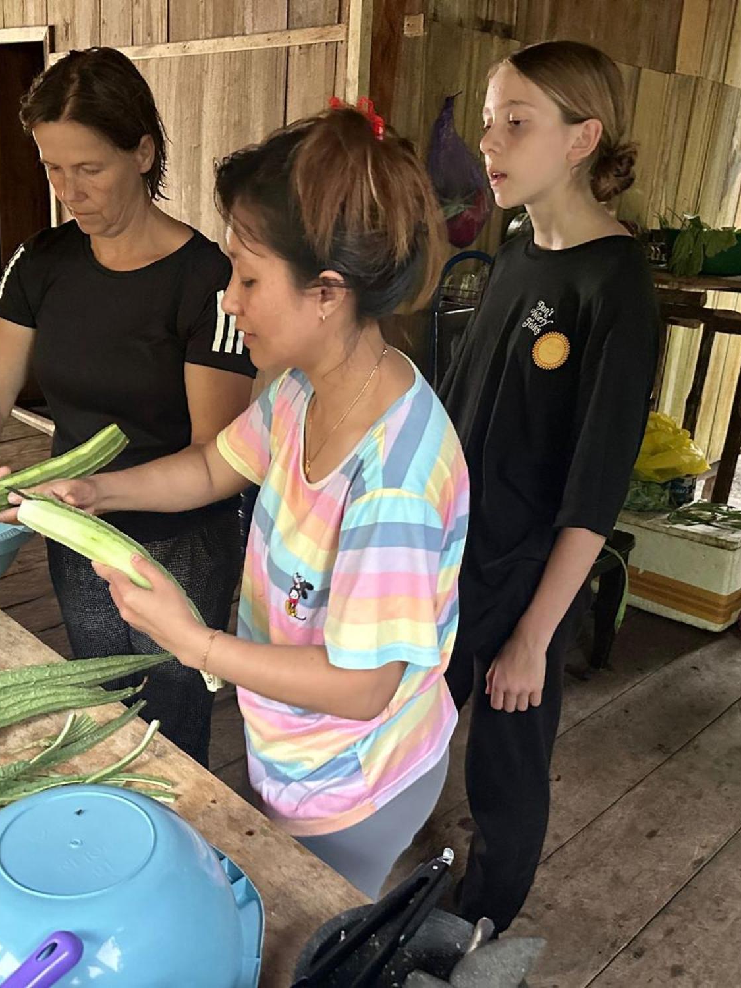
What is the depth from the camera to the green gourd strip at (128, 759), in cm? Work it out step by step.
Edge pixels: (87, 784), (158, 724)
Actual size across the line of sight ≈ 13.2 cm
Apparent size = √((158 - 87)² + (784 - 724)²) = 93 px
Focal length ≈ 910 px
Depth = focal length · actual size / apparent size = 910 · 13.2 / 93 = 129.2 cm
